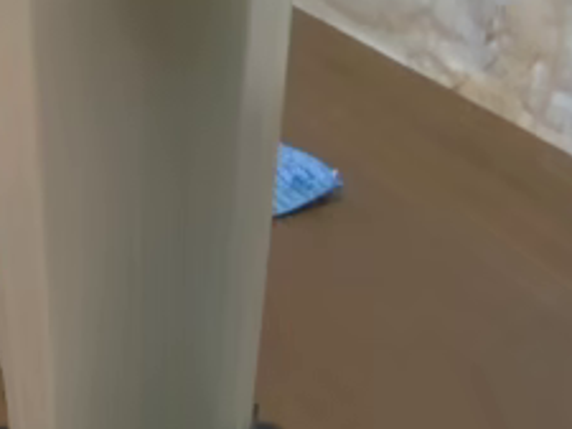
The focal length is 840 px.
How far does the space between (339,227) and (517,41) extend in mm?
237

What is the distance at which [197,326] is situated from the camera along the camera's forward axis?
0.209ft

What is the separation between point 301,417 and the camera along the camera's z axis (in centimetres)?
36.1

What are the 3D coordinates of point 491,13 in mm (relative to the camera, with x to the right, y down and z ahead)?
(149, -151, 656)

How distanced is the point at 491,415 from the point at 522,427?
0.49 inches

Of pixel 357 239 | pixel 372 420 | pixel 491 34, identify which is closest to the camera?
pixel 372 420

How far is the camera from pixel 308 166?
0.54m

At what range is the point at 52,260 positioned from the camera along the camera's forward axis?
0.06 meters

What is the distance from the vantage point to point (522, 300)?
0.46 m

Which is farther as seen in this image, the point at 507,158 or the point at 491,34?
the point at 491,34

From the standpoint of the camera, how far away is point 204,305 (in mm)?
63

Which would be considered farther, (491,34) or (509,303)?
(491,34)

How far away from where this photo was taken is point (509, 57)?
65.0 centimetres

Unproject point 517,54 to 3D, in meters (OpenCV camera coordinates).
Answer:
(0.163, -0.117, 0.643)

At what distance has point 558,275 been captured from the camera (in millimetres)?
480

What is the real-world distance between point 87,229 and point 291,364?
33.8 cm

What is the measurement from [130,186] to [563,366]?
0.39 meters

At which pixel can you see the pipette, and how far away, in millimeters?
[128,178], 56 millimeters
